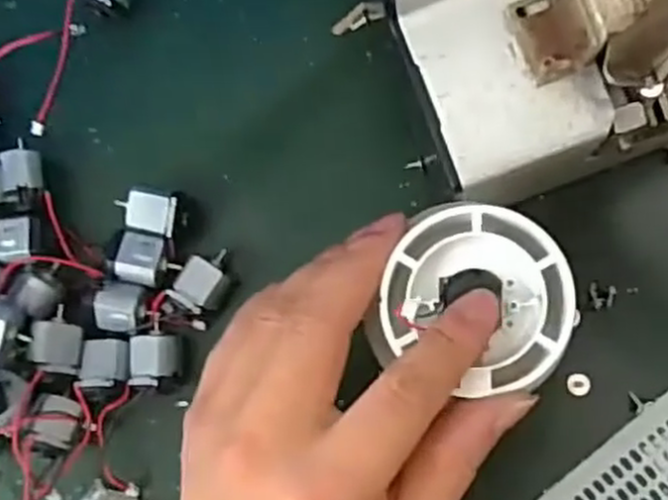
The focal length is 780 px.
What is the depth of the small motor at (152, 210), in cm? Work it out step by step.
Edge pixels: (117, 202), (178, 218)
True size ≈ 2.5 cm
Size in pixels = √((178 - 117)² + (218 - 202)²) = 63 px
Depth = focal length · true size / size in pixels = 780 · 2.5 / 63 = 31.0 cm
